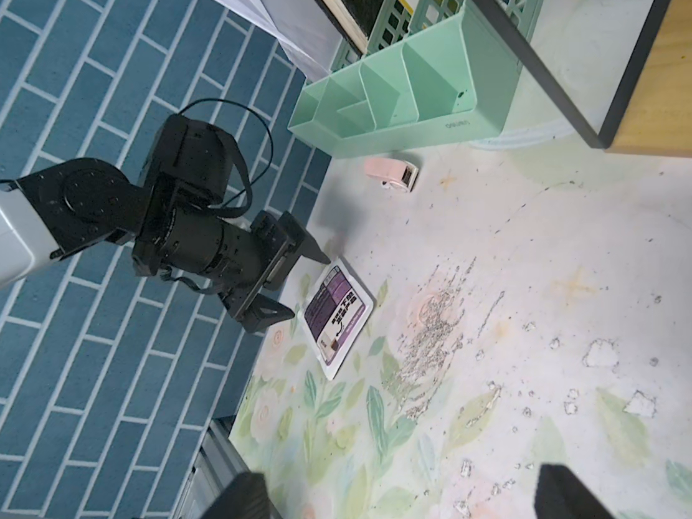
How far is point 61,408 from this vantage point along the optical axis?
1.964 ft

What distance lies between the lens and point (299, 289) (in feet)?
2.026

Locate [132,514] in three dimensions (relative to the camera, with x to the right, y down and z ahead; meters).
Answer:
(-0.302, 0.342, 0.655)

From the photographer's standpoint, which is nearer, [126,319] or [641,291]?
[641,291]

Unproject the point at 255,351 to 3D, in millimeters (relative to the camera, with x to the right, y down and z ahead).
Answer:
(-146, 142, 730)

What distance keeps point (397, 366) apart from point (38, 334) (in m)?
0.465

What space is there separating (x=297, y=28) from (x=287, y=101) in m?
0.189

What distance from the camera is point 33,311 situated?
57.2 cm

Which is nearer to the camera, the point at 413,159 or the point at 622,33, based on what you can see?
the point at 622,33

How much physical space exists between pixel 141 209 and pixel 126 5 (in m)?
0.364

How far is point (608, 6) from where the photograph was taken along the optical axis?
34.0 cm

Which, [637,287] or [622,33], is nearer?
[637,287]

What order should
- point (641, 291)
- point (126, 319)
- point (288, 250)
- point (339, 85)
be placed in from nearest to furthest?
point (641, 291), point (288, 250), point (339, 85), point (126, 319)

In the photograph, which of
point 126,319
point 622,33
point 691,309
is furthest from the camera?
point 126,319

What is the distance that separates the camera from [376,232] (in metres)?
0.507

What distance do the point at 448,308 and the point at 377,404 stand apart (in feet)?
0.373

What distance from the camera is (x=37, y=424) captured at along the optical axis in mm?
588

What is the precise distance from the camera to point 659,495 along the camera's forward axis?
212 mm

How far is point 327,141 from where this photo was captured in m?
0.603

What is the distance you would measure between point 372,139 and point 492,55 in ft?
0.635

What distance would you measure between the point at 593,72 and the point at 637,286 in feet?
0.601

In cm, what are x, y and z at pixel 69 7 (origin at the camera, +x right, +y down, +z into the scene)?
(-34.2, -29.7, 55.9)

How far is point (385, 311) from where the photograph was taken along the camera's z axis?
1.461 ft
